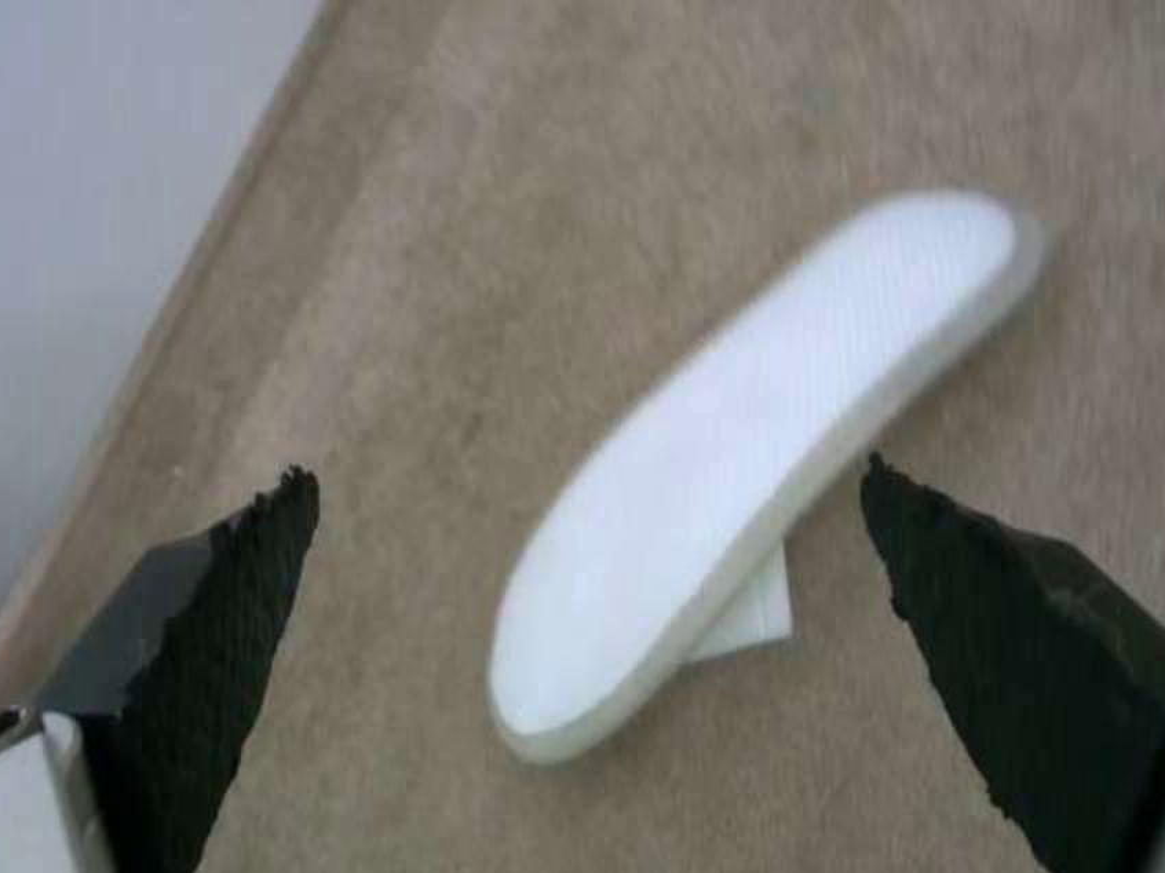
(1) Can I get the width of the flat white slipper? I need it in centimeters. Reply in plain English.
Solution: Looks like 8.1cm.
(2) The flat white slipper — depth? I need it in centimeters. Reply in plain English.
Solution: 25.2cm from the camera.
